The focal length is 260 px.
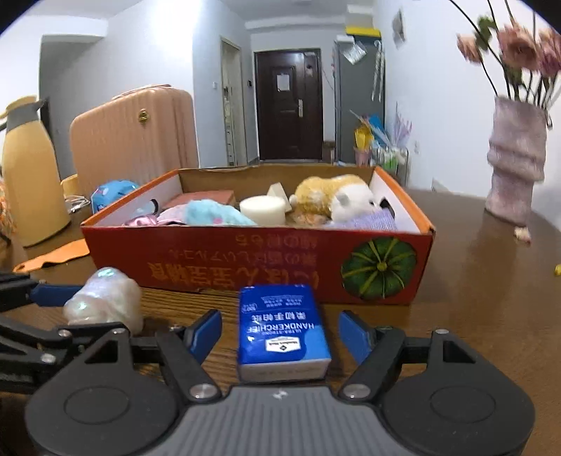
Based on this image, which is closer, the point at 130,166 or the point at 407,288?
the point at 407,288

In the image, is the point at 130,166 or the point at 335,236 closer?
the point at 335,236

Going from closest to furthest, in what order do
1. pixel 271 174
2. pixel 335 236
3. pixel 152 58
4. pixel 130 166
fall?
1. pixel 335 236
2. pixel 271 174
3. pixel 130 166
4. pixel 152 58

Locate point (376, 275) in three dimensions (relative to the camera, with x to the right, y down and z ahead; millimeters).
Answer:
(71, 17, 186)

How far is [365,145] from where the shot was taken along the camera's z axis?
2.30m

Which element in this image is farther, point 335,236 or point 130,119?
point 130,119

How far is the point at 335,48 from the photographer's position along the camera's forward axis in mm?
2142

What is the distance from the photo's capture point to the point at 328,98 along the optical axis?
12.661 feet

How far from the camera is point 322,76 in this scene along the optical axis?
144.78 inches

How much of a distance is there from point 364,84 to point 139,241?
292.5 cm

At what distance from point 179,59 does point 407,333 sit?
2.99 metres

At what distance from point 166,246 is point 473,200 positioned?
22.98 inches

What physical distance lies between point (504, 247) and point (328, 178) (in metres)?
0.29

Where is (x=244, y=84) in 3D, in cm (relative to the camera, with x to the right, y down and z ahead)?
(-59.4, -272.3, 354.5)

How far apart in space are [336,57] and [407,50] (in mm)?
1112

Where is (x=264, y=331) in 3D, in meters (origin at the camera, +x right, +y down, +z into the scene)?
(-0.010, 0.047, 0.153)

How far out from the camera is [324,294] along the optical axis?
0.20 m

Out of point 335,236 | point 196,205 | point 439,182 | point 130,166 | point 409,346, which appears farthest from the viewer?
point 439,182

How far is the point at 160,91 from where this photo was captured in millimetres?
383

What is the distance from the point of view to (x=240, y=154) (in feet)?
12.29

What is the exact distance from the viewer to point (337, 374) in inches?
5.87

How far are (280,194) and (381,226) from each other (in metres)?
0.19

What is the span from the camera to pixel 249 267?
0.650 feet
